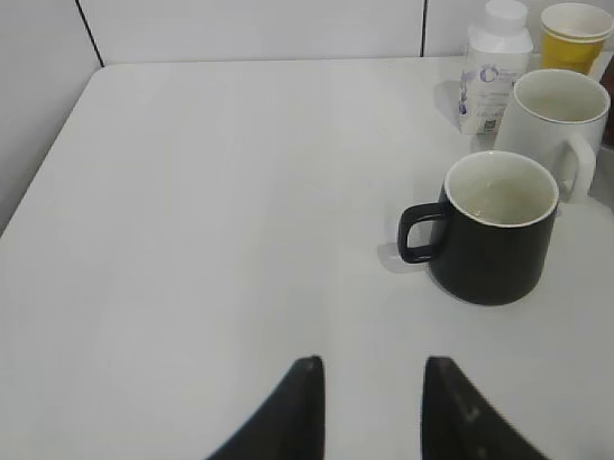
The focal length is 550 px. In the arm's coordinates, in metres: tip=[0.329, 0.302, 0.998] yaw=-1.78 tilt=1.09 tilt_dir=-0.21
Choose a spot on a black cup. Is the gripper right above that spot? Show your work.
Black cup: pixel (496, 228)
Going straight down, the gripper lands: below the picture
Gap right in the picture: about 0.088 m
Gap up in the picture: about 0.205 m
Picture right, in the arm's axes = (cos(yaw), sin(yaw)) = (cos(-1.78), sin(-1.78)) = (-0.208, -0.978)
Picture up, in the arm's axes = (-sin(yaw), cos(yaw)) = (0.978, -0.208)
Move = gap right * picture right + gap up * picture up = 0.088 * (-0.208, -0.978) + 0.205 * (0.978, -0.208) = (0.182, -0.129) m
Target = tip + move = (0.329, 0.302) + (0.182, -0.129) = (0.511, 0.173) m
Length of the move = sqrt(0.182^2 + (-0.129)^2) = 0.223 m
Lined up (within 0.02 m)? 0.223 >= 0.02, so no
